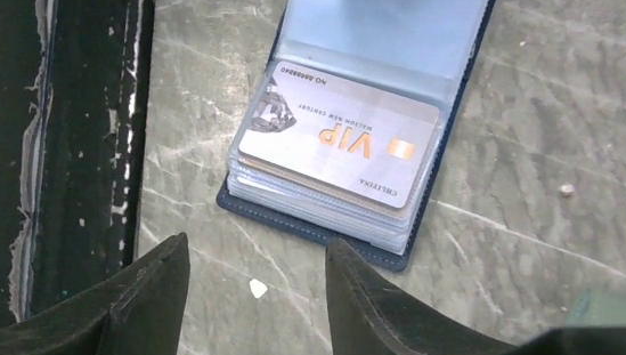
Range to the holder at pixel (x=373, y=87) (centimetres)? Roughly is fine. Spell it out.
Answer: Twenty-five centimetres
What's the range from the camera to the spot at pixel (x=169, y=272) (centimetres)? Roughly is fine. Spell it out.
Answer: Twelve centimetres
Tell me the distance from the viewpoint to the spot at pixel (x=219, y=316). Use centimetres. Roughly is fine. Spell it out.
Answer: Twenty-seven centimetres
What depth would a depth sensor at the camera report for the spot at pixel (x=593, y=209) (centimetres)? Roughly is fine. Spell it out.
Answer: Twenty-four centimetres
